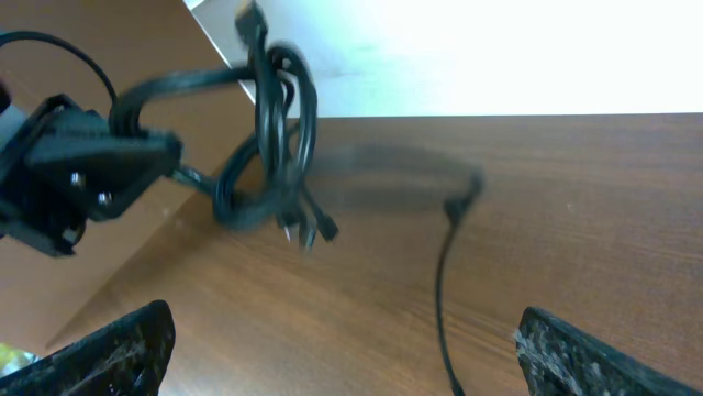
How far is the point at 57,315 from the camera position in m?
0.80

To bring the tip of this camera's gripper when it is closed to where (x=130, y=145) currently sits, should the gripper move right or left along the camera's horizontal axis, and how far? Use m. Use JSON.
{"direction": "left", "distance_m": 0.135}

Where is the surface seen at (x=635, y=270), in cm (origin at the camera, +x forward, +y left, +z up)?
(38.9, -31.6, -8.1)

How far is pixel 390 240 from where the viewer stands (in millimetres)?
574

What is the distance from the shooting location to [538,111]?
0.62m

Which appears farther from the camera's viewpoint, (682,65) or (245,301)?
(245,301)

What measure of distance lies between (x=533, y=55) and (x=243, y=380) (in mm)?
655

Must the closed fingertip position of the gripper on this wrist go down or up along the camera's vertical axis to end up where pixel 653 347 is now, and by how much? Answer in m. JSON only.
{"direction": "down", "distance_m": 0.109}

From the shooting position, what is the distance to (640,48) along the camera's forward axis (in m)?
0.47

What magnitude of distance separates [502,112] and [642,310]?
1.328 feet

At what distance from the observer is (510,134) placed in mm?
620

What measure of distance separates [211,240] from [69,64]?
47.0 centimetres

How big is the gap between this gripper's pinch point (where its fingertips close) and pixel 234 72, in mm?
154

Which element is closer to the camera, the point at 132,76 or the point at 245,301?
the point at 245,301

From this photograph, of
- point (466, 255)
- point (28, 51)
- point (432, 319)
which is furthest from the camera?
point (28, 51)

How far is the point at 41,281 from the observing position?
2.532 ft

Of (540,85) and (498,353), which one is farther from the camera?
(540,85)

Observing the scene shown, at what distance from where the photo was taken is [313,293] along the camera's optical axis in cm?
56.8

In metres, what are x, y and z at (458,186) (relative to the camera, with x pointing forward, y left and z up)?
(0.590, -0.181, 0.016)

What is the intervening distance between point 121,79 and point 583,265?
96.3 cm

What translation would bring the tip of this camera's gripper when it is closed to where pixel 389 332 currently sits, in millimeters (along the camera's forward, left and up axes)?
(372, -53, -144)

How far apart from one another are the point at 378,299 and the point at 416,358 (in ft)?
0.33

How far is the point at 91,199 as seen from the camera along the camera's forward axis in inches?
9.28

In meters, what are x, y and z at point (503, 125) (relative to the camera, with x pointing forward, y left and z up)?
(0.642, -0.280, 0.127)

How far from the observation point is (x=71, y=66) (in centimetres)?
74.3

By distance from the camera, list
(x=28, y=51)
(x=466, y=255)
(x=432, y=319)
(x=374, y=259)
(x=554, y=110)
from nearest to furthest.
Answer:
(x=432, y=319) < (x=466, y=255) < (x=374, y=259) < (x=554, y=110) < (x=28, y=51)

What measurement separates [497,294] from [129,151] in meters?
0.41
